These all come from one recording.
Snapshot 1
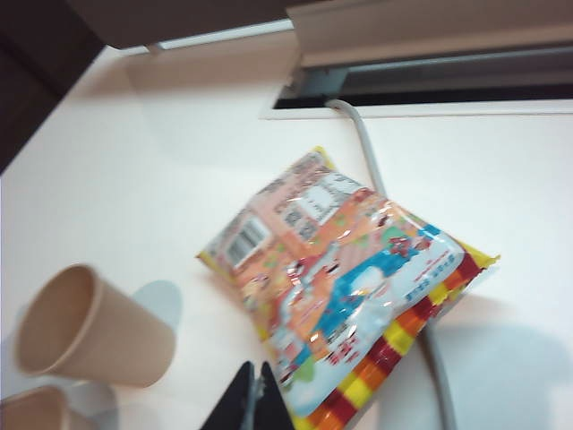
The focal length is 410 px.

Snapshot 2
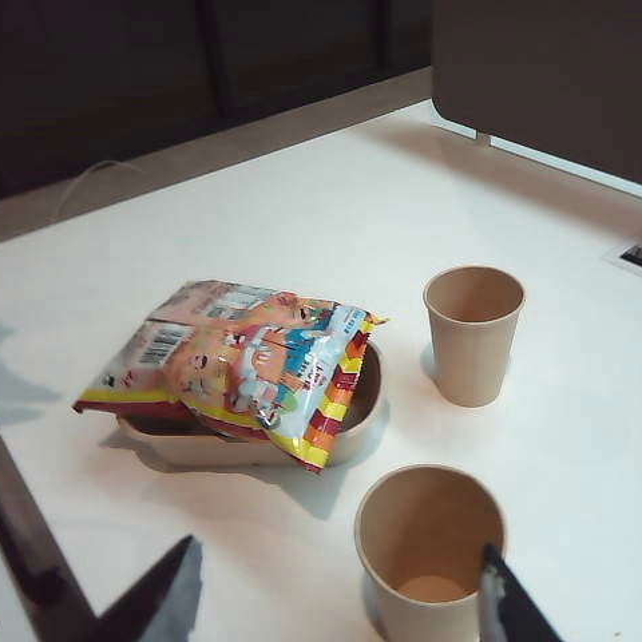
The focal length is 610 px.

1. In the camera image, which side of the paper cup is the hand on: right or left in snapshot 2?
Left.
